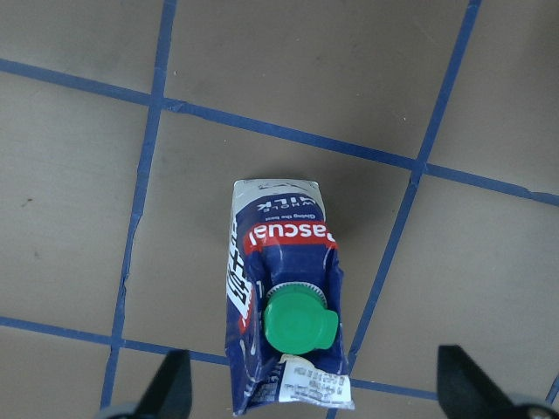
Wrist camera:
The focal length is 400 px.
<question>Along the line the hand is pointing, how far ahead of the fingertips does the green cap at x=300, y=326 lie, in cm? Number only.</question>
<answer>2.7</answer>
